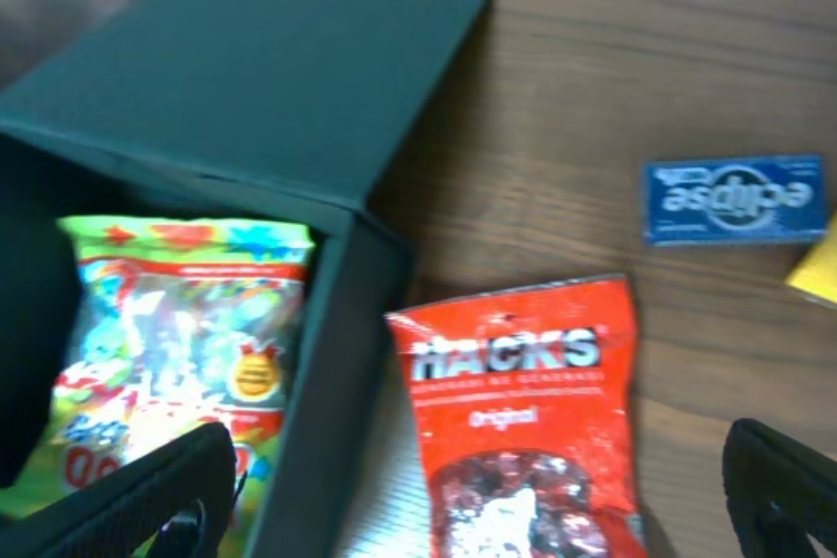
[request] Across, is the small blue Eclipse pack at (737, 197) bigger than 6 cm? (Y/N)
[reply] N
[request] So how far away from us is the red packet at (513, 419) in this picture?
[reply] 21.9 cm
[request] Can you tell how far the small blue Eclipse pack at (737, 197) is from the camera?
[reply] 22.5 cm
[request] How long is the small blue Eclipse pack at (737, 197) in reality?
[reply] 7.8 cm
